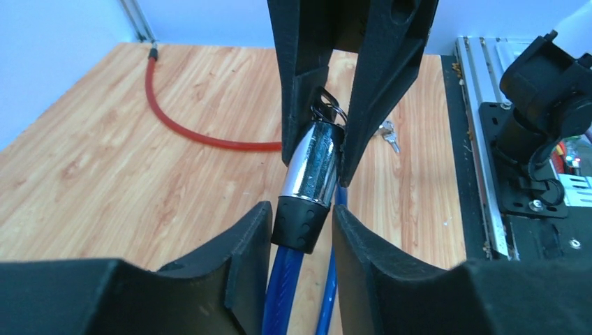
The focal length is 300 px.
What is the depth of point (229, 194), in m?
0.404
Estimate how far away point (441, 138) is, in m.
0.438
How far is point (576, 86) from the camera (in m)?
0.280
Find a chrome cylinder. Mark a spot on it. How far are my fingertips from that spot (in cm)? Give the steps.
Where the fingertips would meet: pixel (299, 208), depth ≈ 14.9 cm
Chrome cylinder: pixel (311, 176), depth ≈ 13.3 cm
Ahead = object depth - fingertip depth = 13.3 - 14.9 = -1.6 cm
Right of the fingertips ≈ 0.5 cm
Down from the fingertips ≈ -1.6 cm
Distance = sqrt(ahead^2 + right^2 + down^2) = sqrt((-1.6)^2 + 0.5^2 + (-1.6)^2) = 2.3 cm
